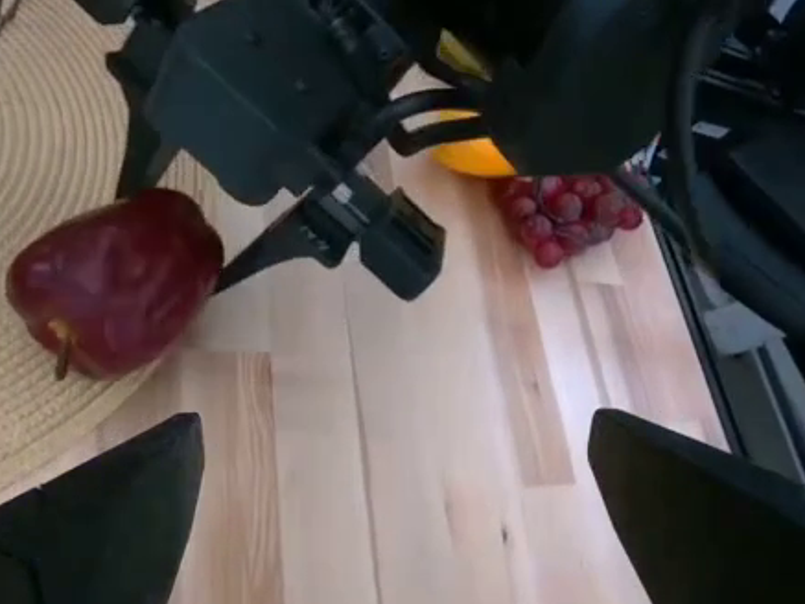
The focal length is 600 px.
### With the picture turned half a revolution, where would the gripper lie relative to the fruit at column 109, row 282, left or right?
left

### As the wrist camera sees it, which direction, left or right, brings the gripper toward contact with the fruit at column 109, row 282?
left

